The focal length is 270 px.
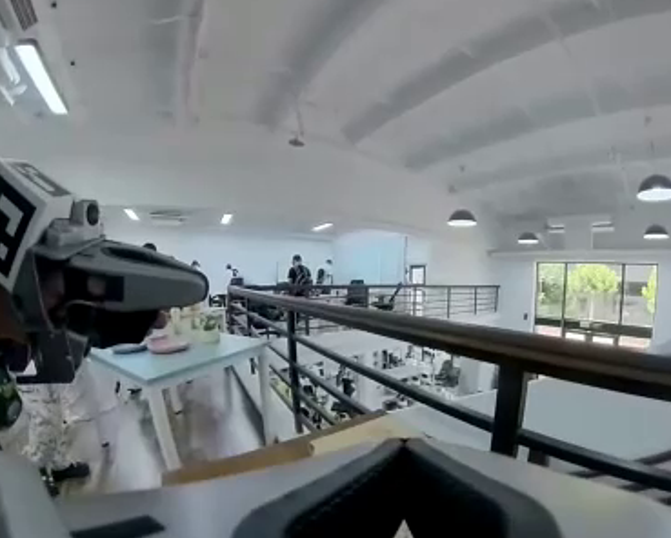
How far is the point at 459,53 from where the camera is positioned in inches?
101.40

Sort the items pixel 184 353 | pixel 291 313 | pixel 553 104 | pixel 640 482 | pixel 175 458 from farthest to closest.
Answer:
1. pixel 553 104
2. pixel 291 313
3. pixel 184 353
4. pixel 175 458
5. pixel 640 482

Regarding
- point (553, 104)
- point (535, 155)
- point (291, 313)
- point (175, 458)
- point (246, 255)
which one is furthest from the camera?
point (246, 255)

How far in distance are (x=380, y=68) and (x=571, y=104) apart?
2.664 metres

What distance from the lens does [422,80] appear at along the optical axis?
3191mm

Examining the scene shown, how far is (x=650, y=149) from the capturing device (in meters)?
2.490

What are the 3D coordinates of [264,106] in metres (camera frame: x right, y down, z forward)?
(-1.115, -2.364, 3.909)

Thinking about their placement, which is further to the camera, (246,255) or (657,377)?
(246,255)

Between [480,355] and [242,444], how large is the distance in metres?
1.891

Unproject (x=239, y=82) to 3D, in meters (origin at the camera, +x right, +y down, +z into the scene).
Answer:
(-1.333, -2.381, 3.340)

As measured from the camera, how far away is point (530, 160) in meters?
4.275

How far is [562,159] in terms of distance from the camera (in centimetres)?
377.2

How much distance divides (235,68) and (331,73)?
116.5cm

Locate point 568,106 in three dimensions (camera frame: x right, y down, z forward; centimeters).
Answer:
(303.8, -243.9, 271.6)

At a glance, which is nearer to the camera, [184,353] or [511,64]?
[184,353]

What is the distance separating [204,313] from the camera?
1657 mm

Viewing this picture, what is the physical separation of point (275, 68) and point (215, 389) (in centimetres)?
366.5

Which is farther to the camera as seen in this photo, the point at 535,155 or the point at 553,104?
the point at 535,155

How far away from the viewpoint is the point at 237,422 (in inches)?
81.50

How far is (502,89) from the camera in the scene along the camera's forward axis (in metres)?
2.909

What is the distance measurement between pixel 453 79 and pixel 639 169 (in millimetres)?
3793

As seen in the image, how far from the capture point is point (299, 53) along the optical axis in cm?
285.2

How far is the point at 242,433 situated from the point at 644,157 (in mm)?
6467
